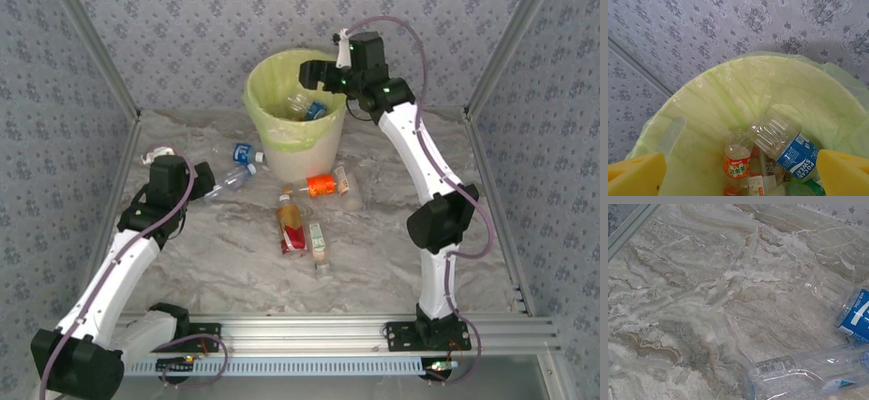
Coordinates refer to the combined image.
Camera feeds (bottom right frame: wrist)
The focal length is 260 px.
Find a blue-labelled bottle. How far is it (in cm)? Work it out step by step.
Location: (866, 316)
Opposite edges: (845, 333), (868, 291)
Size in the image = √((868 − 845)² + (333 − 291)²) = 48 px
Real size ≈ 6.2 cm
Depth = focal length × real size ÷ size in the image = 260 × 6.2 ÷ 48 = 33.6 cm
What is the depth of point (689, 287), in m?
0.370
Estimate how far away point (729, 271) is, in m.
0.396
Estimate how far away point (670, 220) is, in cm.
42.4
